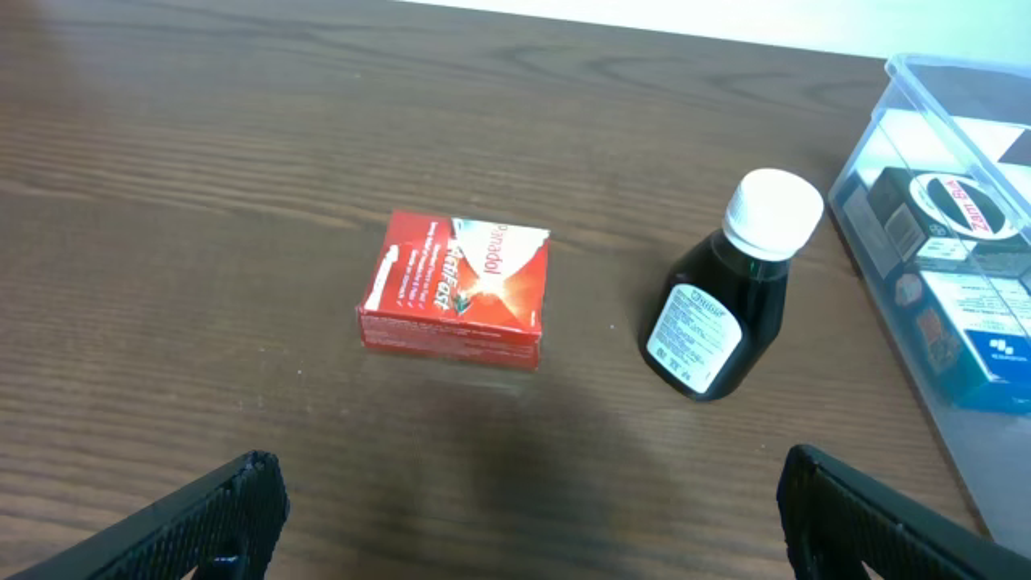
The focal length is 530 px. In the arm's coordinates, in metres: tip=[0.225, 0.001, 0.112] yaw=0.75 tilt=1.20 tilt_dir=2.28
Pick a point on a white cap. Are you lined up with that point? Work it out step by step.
White cap: pixel (774, 215)
Where the gripper would land if lowered vertically: below the image
Error right in the image ≈ 0.091 m
Error up in the image ≈ 0.104 m
Image right, in the arm's axes = (cos(yaw), sin(yaw)) = (cos(0.75), sin(0.75)) = (0.732, 0.682)
Image up, in the arm's axes = (-sin(yaw), cos(yaw)) = (-0.682, 0.732)
Move = error right × image right + error up × image up = 0.091 × (0.732, 0.682) + 0.104 × (-0.682, 0.732) = (-0.004, 0.138) m
New position = tip + move = (0.225, 0.001) + (-0.004, 0.138) = (0.221, 0.139) m
Length of the move = √((-0.004)² + 0.138²) = 0.138 m
Lined up (within 0.02 m)? 0.138 ≥ 0.02, so no
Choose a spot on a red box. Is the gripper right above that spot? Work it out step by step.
Red box: pixel (455, 285)
Where the gripper would land if lowered vertically: below the image
Error right in the image ≈ -0.021 m
Error up in the image ≈ 0.130 m
Image right, in the arm's axes = (cos(yaw), sin(yaw)) = (cos(0.75), sin(0.75)) = (0.732, 0.682)
Image up, in the arm's axes = (-sin(yaw), cos(yaw)) = (-0.682, 0.732)
Move = error right × image right + error up × image up = -0.021 × (0.732, 0.682) + 0.130 × (-0.682, 0.732) = (-0.104, 0.081) m
New position = tip + move = (0.225, 0.001) + (-0.104, 0.081) = (0.121, 0.082) m
Length of the move = √((-0.104)² + 0.081²) = 0.132 m
Lined up (within 0.02 m)? 0.132 ≥ 0.02, so no
